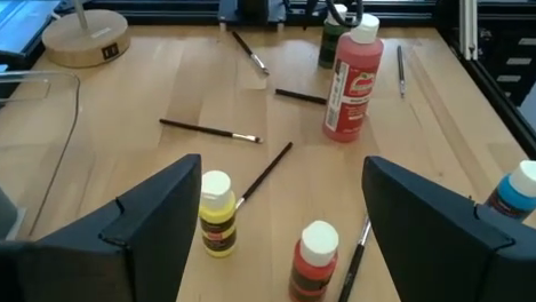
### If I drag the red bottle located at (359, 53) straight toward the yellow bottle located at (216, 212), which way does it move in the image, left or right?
left

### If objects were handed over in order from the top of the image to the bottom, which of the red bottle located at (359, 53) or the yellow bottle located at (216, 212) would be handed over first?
the red bottle

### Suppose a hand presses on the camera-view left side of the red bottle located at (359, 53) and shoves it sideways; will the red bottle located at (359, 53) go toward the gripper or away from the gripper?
away from the gripper

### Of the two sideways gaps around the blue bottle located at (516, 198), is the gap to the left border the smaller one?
no

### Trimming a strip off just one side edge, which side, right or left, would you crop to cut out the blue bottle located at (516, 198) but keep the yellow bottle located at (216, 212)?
right

